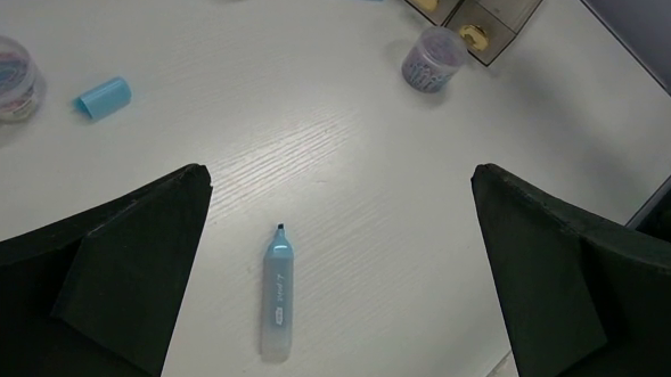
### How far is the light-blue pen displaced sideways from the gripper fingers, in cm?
Left 5.6 cm.

